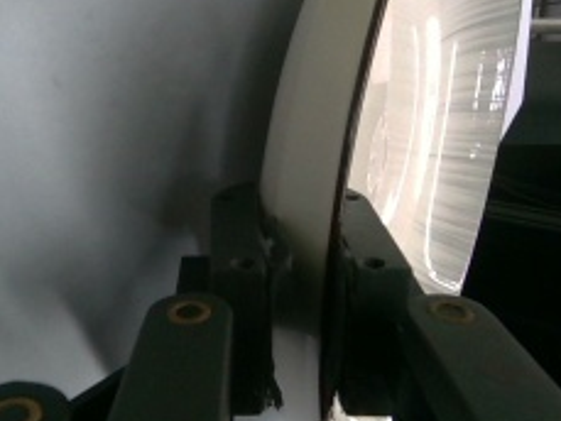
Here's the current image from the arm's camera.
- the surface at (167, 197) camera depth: 4.4 inches
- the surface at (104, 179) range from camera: 3.8 inches
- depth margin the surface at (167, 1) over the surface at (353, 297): 0.9 inches
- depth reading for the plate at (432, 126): 9.2 inches
